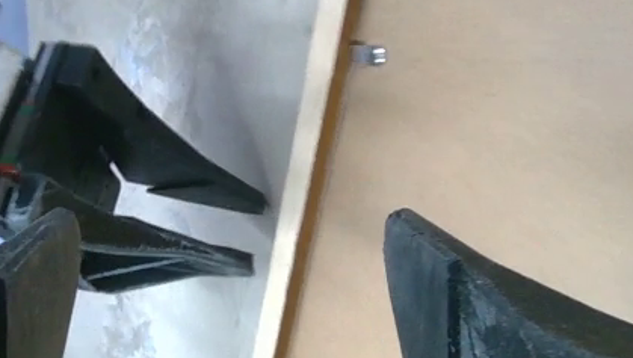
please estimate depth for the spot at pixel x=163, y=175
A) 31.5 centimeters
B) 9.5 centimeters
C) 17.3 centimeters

A

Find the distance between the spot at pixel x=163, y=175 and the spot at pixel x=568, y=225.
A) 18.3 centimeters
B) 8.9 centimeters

A

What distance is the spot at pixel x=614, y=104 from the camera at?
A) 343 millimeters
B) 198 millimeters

B

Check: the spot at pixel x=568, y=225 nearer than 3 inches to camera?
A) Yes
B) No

B

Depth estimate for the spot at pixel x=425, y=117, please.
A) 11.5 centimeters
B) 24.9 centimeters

B

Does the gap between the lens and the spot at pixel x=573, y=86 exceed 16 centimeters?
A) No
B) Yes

B

